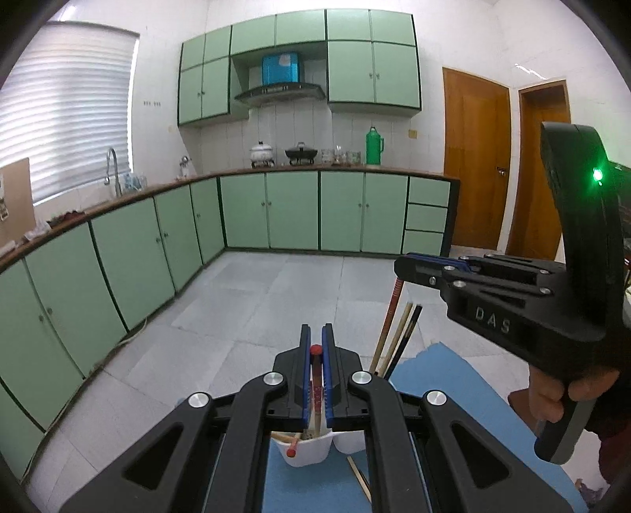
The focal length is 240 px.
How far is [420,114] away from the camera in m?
1.92

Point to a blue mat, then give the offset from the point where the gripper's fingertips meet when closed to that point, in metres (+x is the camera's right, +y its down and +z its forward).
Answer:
(434, 375), offset (0.232, 0.175, 0.268)

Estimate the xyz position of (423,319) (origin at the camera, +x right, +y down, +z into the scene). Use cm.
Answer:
(64.8, 30.7, 133.2)

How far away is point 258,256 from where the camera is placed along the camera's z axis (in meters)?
2.20

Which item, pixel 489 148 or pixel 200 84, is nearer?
pixel 200 84

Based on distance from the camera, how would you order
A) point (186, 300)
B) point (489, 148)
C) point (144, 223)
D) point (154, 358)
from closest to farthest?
point (154, 358) < point (144, 223) < point (186, 300) < point (489, 148)

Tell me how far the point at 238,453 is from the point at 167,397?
1135mm

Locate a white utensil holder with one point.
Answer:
(306, 450)

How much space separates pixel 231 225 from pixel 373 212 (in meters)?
1.32

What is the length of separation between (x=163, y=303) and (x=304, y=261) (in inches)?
47.08

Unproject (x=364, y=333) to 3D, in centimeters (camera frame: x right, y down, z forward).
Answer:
(26.6, 34.9, 125.4)

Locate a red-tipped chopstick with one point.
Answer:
(316,369)

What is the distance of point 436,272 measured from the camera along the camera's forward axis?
0.14m

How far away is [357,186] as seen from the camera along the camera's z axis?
1858mm

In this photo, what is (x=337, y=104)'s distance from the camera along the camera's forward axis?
172.3 cm

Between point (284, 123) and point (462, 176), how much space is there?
1.97 meters

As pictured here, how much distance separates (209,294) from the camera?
1603 millimetres

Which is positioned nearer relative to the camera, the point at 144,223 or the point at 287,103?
the point at 144,223

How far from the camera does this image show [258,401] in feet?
0.21

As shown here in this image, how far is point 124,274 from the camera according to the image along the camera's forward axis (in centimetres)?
105.9
